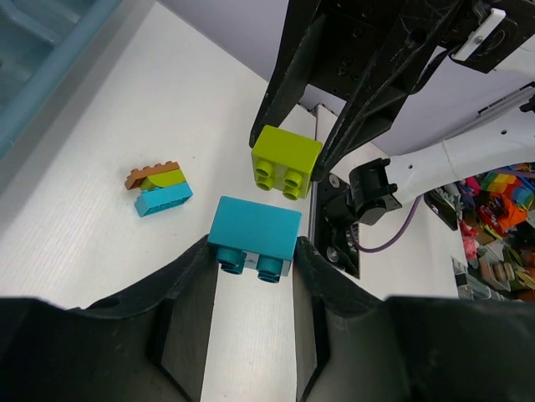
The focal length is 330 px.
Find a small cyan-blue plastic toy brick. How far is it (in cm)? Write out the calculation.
Position in the image: (253, 234)
Endpoints: (210, 231), (294, 249)
Span in the image = sqrt((294 - 210)^2 + (249 - 231)^2) = 86 px
Physical span ≈ 3.1 cm
Depth = focal length * physical span / span in the image = 330 * 3.1 / 86 = 11.9 cm
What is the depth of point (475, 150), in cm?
43.1
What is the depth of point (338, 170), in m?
0.698
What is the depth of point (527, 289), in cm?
297.4
